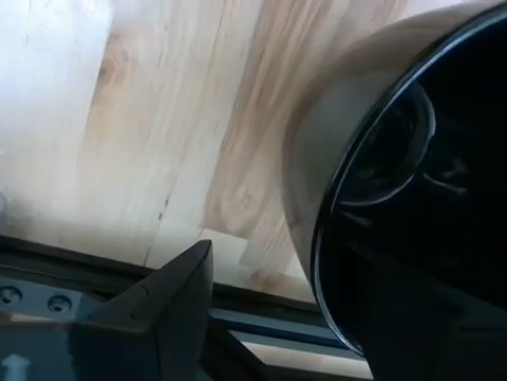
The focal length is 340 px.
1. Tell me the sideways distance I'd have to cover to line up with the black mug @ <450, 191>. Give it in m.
Right: 0.092 m
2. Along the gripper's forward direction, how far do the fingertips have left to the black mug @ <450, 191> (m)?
0.062 m
